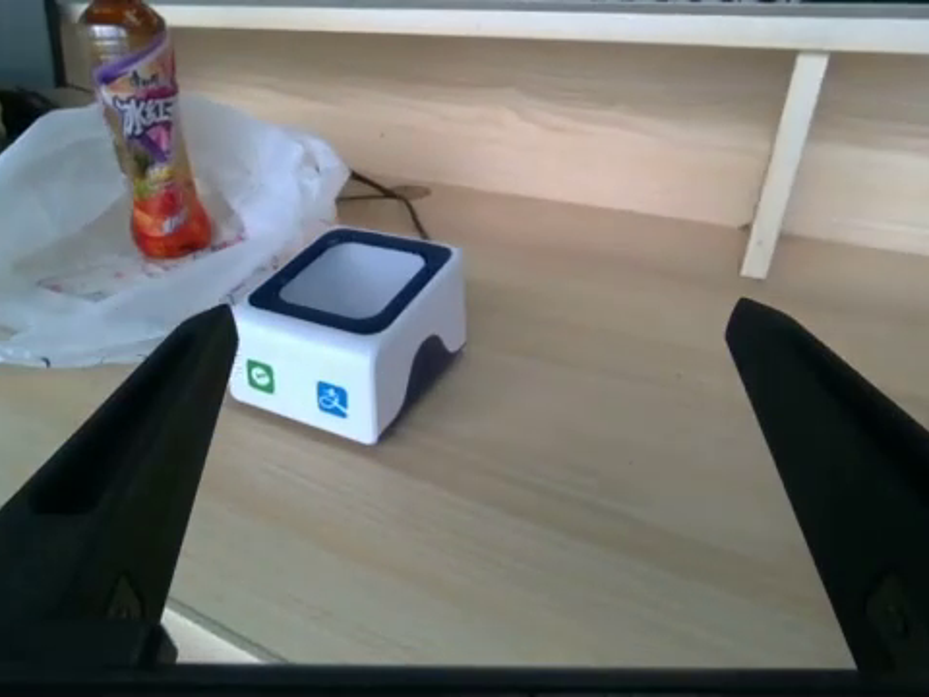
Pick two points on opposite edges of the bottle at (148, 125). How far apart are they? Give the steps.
Real size ≈ 5.1 cm
Endpoints: (113, 134), (179, 118)
Size in pixels = √((179 − 113)² + (134 − 118)²) = 68 px
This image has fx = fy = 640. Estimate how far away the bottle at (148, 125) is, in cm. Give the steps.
Distance from the camera = focal length × real size / size in pixels = 640 × 5.1 / 68 = 48.0 cm
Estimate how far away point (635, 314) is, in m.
0.443
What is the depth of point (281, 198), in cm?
54.5
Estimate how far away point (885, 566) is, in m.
0.081
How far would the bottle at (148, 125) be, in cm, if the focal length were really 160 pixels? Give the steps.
Distance from the camera = focal length × real size / size in pixels = 160 × 5.1 / 68 = 12.0 cm
